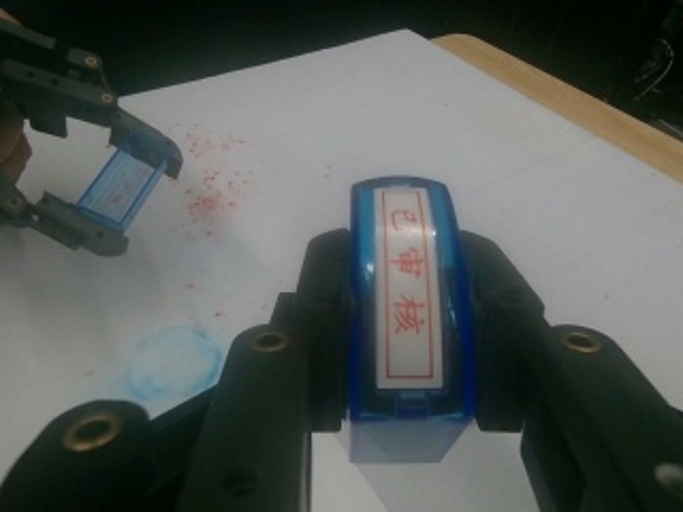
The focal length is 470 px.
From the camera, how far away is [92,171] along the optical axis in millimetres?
362

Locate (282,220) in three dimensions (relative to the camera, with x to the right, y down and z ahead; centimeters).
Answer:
(-4.0, -2.4, 32.5)

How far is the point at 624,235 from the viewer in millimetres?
317

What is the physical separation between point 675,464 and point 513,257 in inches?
10.60

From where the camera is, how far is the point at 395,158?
1.237 ft

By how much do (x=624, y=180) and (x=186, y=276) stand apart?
13.28 inches

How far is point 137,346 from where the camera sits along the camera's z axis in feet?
0.84

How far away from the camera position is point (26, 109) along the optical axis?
246mm

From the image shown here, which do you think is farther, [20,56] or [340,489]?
[20,56]

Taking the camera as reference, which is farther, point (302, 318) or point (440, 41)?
point (440, 41)

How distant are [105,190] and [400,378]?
0.658 ft

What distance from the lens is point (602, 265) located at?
11.70 inches

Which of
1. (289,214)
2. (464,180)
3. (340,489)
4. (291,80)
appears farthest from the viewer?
(291,80)

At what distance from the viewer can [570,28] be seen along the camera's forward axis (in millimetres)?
1291

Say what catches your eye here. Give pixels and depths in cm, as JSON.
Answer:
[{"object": "blue stamp", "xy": [404, 310], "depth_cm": 8.3}]

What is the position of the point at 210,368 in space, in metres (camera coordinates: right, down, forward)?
(-0.069, 0.059, 0.246)

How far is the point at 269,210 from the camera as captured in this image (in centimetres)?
33.3

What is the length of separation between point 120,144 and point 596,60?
151.4cm
